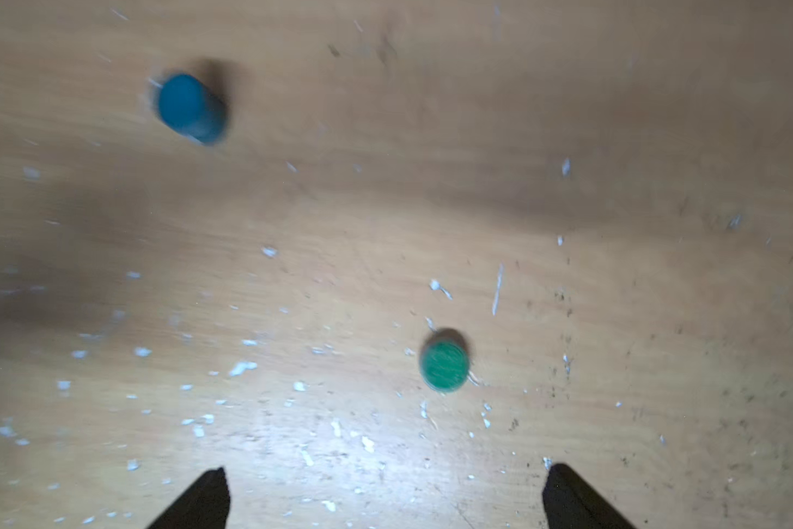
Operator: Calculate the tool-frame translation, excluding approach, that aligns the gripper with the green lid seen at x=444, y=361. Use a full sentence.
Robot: To center the green lid seen at x=444, y=361 on the tool axis, the gripper moves 4.2 centimetres right and 6.2 centimetres down.
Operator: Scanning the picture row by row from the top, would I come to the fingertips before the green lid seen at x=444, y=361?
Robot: No.
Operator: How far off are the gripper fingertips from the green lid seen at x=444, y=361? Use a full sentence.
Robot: Measured from the fingertips, the green lid seen at x=444, y=361 is 14.7 centimetres away.
